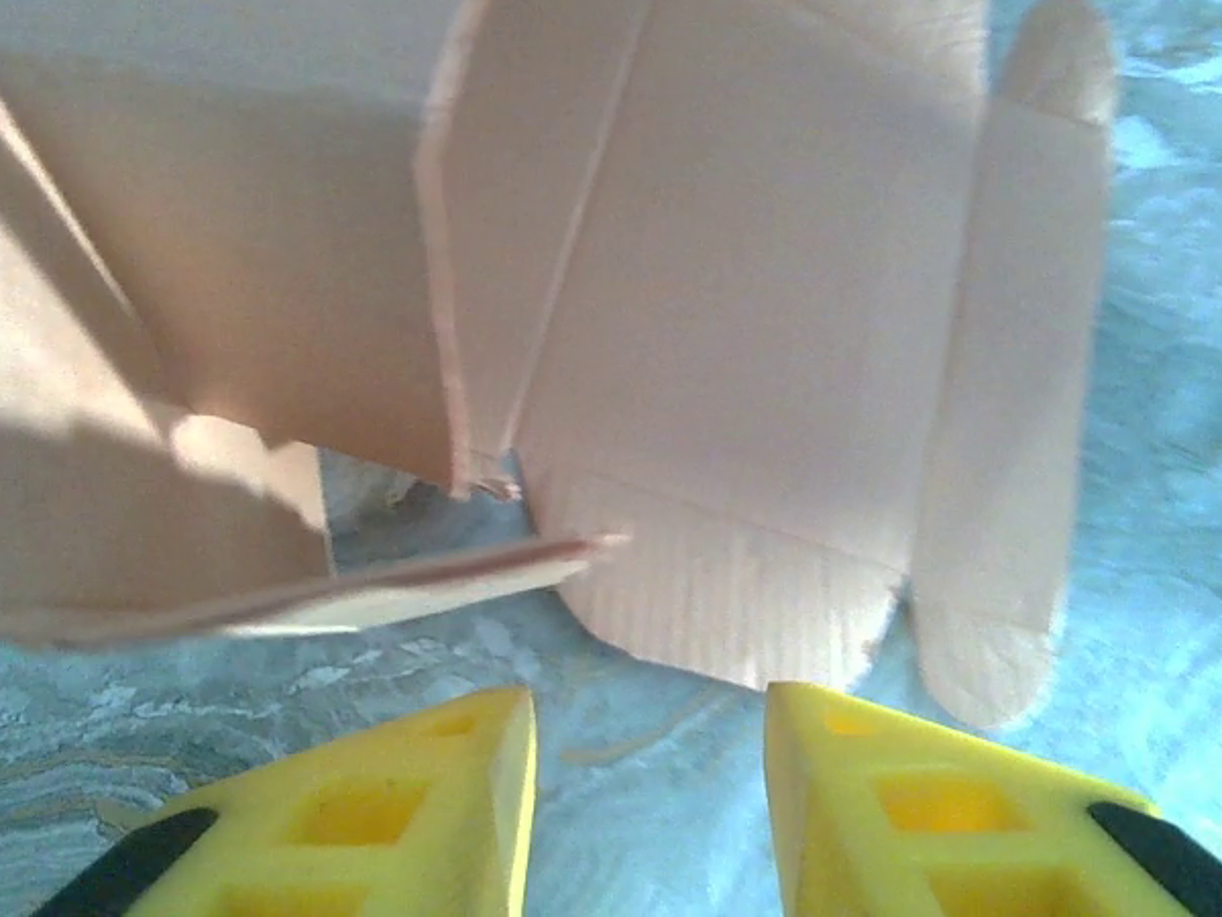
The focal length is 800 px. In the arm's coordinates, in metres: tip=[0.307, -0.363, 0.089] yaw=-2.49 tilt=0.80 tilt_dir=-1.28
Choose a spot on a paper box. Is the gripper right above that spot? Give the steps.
Paper box: pixel (687, 223)
Spot straight below the gripper: (526, 703)
Error right in the picture ≈ 0.036 m
Error up in the picture ≈ 0.111 m
Picture right, in the arm's axes = (cos(yaw), sin(yaw)) = (cos(-2.49), sin(-2.49)) = (-0.795, -0.606)
Picture up, in the arm's axes = (-sin(yaw), cos(yaw)) = (0.606, -0.795)
Move = error right × picture right + error up × picture up = 0.036 × (-0.795, -0.606) + 0.111 × (0.606, -0.795) = (0.039, -0.110) m
Goal = tip + move = (0.307, -0.363) + (0.039, -0.110) = (0.346, -0.473) m
Length of the move = √(0.039² + (-0.110)²) = 0.117 m
Lined up (within 0.02 m)? 0.117 ≥ 0.02, so no
